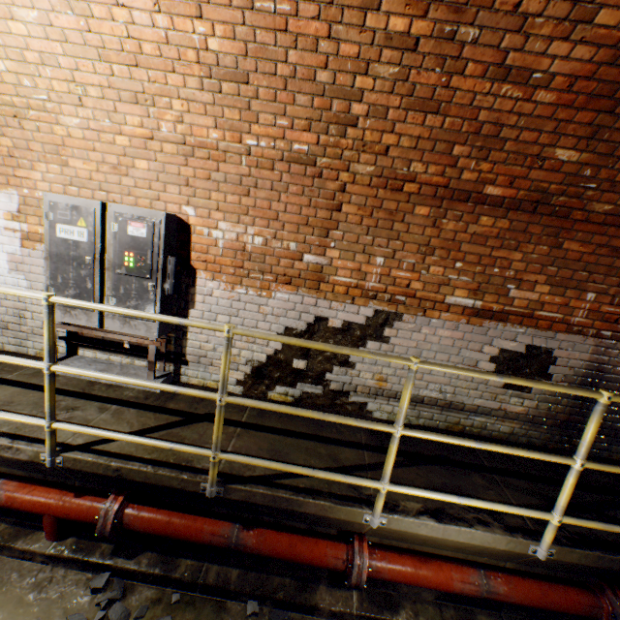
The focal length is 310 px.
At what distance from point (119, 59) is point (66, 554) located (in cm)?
405

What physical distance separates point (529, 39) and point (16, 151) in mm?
4580

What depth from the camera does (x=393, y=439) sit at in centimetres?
216

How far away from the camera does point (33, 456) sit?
240cm

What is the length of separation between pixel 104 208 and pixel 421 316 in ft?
11.3

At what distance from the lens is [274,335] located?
2.06 metres

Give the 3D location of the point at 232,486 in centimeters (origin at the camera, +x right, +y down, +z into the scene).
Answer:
(-58, 134, 235)

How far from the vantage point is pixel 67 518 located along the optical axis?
251 centimetres

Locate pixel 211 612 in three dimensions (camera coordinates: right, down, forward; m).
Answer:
(-0.76, 2.33, 2.38)

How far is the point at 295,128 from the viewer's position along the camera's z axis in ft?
9.00

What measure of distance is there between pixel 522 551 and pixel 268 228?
11.4 ft

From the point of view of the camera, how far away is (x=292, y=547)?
2461 mm

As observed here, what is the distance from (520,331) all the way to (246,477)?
3.12m

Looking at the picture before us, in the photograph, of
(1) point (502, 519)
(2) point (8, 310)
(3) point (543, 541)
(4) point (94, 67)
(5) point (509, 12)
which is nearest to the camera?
(5) point (509, 12)

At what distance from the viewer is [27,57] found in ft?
8.67

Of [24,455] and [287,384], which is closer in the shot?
[24,455]

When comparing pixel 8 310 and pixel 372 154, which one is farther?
pixel 8 310

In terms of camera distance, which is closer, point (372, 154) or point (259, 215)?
point (372, 154)

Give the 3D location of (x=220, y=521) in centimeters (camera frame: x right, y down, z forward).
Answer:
(-73, 173, 254)

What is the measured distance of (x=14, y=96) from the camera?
2.88 meters

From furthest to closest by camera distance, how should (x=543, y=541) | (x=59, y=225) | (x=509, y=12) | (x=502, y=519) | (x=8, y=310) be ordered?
(x=8, y=310)
(x=59, y=225)
(x=502, y=519)
(x=543, y=541)
(x=509, y=12)

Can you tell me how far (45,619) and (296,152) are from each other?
13.4 feet

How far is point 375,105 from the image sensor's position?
254cm
